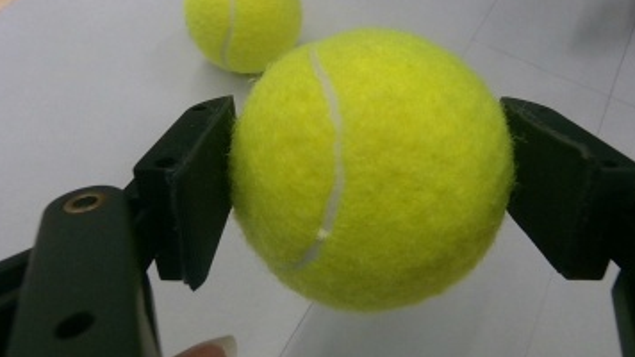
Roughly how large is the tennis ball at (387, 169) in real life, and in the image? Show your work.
Physical span ≈ 6.8 cm
Endpoints: (230, 169), (512, 169)
Apparent span = 512 - 230 = 282 px
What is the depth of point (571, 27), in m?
0.27
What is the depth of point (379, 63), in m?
0.08
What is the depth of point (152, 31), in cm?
26.6
